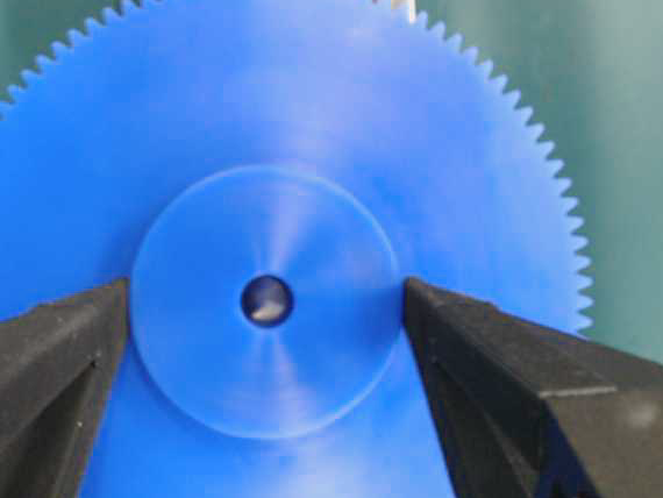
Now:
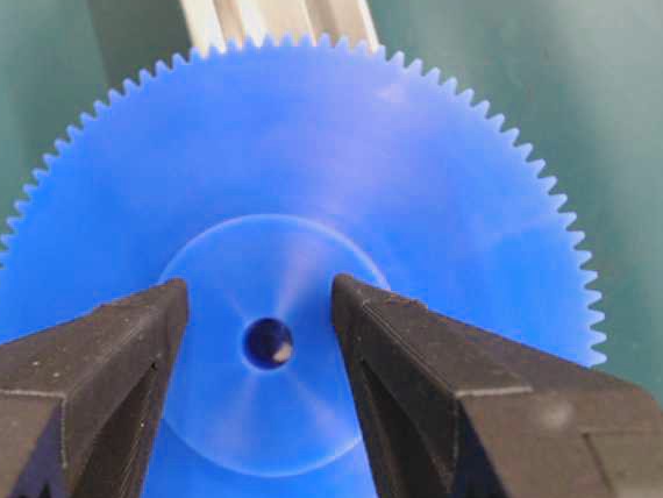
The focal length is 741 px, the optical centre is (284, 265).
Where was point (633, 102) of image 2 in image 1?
[623, 210]
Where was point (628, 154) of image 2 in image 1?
[610, 256]
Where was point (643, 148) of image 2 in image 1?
[624, 254]
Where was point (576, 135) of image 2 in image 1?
hidden
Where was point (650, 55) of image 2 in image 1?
[647, 171]
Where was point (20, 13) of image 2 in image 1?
out of view
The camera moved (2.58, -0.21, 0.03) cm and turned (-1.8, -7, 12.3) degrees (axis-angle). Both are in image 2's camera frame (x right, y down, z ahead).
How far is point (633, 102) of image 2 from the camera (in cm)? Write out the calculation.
In image 1: (623, 210)
Lens distortion: small
With the camera's turn undone = (623, 210) rotated by (1.8, 7, -12.3) degrees = (717, 96)
Shift in x = 717 - 633 = 84 px
Pixels from centre = 717 - 284 = 433 px
Depth = (focal length · move right - pixels from centre · move ahead) / shift = (741 · 2.58 - 433 · 0.03) / 84 = (1911.78 - 12.99) / 84 = 1898.79 / 84 = 22.6 cm
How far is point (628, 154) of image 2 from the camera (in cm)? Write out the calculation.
In image 1: (610, 256)
Lens distortion: small
With the camera's turn undone = (610, 256) rotated by (1.8, 7, -12.3) degrees = (712, 147)
Shift in x = 712 - 628 = 84 px
Pixels from centre = 712 - 284 = 428 px
Depth = (focal length · move right - pixels from centre · move ahead) / shift = (741 · 2.58 - 428 · 0.03) / 84 = (1911.78 - 12.84) / 84 = 1898.94 / 84 = 22.6 cm
